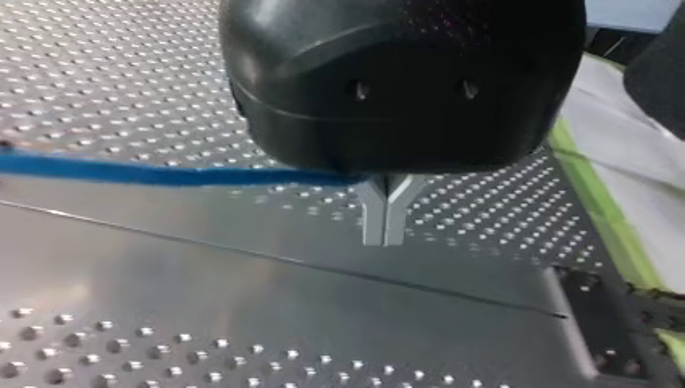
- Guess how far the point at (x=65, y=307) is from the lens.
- 10.1 in
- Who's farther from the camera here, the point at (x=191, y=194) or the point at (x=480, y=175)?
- the point at (x=480, y=175)
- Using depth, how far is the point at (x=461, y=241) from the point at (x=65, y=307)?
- 11.2 in
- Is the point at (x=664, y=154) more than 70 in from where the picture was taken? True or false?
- false
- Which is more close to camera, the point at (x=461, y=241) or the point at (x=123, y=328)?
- the point at (x=123, y=328)
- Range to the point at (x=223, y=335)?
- 10.8 in
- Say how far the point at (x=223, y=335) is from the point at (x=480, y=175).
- 12.4 in
